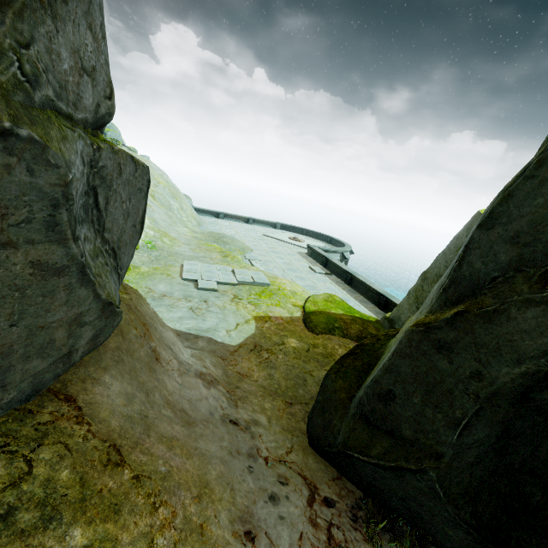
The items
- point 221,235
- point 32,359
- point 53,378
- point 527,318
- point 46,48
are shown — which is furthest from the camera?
point 221,235

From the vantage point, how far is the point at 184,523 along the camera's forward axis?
276cm

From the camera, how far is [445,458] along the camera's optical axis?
3.46 metres

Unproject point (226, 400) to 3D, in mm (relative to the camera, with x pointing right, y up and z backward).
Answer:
(-925, -2458, -5332)

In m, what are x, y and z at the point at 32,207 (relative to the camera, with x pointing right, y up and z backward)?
(-1.45, 0.40, -1.65)

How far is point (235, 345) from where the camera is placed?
7.94 metres

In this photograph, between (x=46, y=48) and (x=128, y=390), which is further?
(x=128, y=390)

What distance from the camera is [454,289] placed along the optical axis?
13.1 ft

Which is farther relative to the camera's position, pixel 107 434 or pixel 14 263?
pixel 107 434

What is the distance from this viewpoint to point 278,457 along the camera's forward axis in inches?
180

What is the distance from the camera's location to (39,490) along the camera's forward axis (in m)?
2.07

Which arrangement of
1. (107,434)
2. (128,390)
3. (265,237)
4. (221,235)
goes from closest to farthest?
1. (107,434)
2. (128,390)
3. (221,235)
4. (265,237)

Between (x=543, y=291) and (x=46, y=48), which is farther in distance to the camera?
(x=543, y=291)

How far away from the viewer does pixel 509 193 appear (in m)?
3.53

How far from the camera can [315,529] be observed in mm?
3648

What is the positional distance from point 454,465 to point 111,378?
14.6 ft

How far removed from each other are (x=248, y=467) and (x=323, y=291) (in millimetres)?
12659

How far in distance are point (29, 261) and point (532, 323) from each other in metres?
4.61

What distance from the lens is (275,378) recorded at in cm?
697

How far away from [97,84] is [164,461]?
3.83m

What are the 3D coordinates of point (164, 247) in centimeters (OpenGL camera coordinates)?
(-614, 152, -1540)

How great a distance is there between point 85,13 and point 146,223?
51.9 feet

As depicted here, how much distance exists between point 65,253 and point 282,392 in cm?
567
